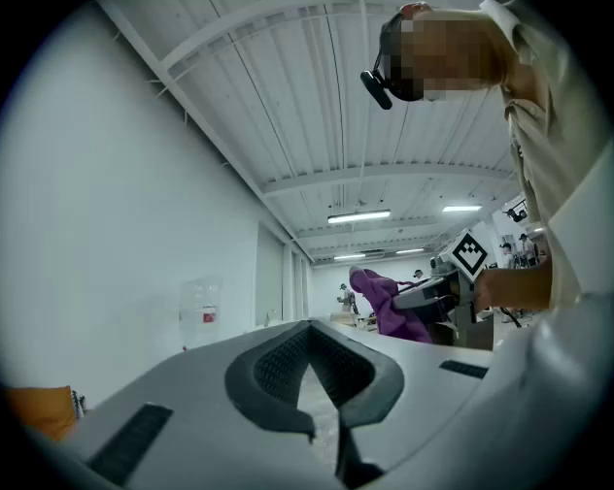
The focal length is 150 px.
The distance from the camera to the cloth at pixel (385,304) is 0.22 m.
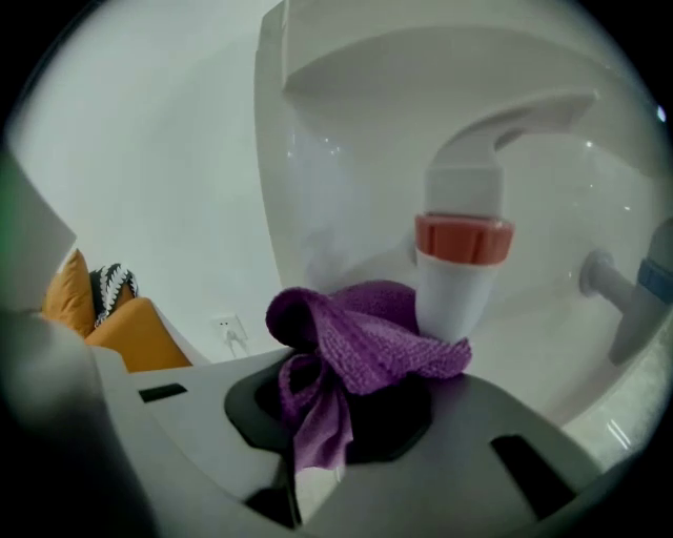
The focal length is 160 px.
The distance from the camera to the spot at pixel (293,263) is 0.37 m.
